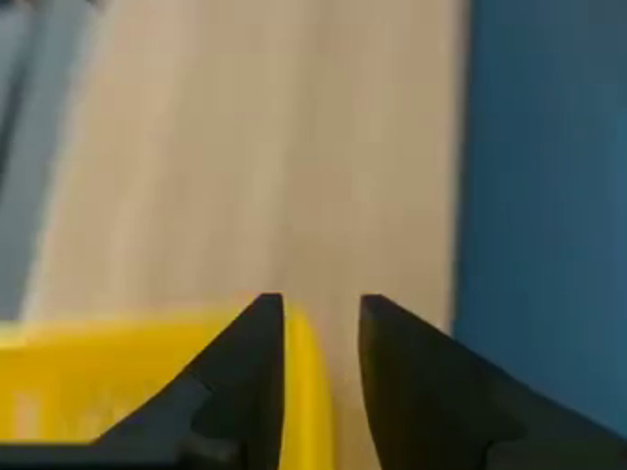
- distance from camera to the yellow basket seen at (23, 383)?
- 228 mm
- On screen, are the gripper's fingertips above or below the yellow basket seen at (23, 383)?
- above
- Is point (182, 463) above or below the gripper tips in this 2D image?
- below
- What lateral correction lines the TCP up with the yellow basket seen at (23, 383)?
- 104 mm left
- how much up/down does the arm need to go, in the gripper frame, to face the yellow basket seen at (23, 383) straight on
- 83 mm down
